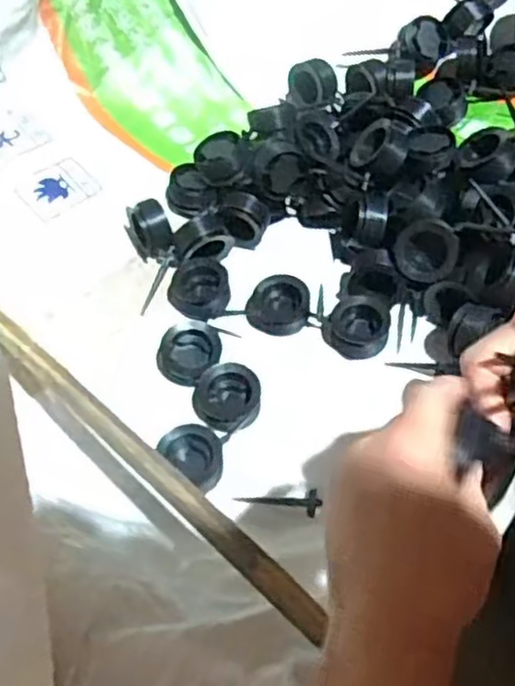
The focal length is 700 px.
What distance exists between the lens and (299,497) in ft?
2.034

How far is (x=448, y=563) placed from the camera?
279mm

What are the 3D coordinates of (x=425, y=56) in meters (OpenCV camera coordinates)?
(0.208, -0.355, 0.840)

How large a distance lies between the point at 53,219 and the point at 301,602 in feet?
1.733

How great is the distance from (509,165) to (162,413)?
0.443m

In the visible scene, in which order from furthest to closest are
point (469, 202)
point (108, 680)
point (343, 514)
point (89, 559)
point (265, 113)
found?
point (265, 113) → point (469, 202) → point (89, 559) → point (108, 680) → point (343, 514)

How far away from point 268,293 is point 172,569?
29.7cm

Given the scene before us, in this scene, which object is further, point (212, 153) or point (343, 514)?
point (212, 153)

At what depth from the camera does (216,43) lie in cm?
90.2

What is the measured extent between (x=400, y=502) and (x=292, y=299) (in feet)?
1.468

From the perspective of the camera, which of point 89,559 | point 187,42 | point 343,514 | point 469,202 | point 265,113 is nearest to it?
point 343,514

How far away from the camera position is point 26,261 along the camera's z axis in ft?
2.483

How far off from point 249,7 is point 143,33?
0.464 feet

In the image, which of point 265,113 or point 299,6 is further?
point 299,6

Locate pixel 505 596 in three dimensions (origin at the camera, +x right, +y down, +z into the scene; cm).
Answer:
(23.2, 23.6, 65.9)

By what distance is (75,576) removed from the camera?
1.428ft

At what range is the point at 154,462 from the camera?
1.680 ft

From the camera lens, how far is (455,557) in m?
0.281

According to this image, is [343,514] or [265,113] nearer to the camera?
[343,514]

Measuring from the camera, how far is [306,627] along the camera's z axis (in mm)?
437

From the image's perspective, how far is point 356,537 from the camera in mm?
282

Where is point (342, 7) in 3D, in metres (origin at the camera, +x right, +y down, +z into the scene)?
(0.112, -0.441, 0.894)

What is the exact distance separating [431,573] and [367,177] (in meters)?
0.533
